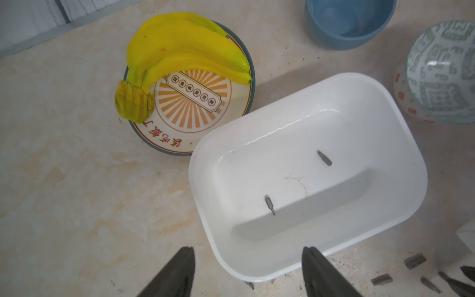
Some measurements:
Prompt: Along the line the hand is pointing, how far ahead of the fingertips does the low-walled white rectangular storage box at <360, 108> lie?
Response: Approx. 5.4 inches.

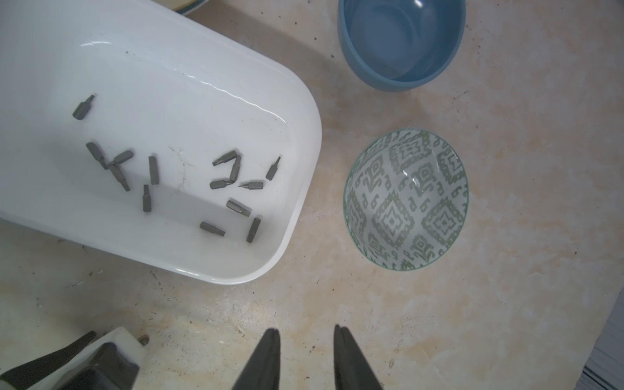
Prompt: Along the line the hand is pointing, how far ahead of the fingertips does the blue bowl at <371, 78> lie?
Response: Approx. 6.4 inches.

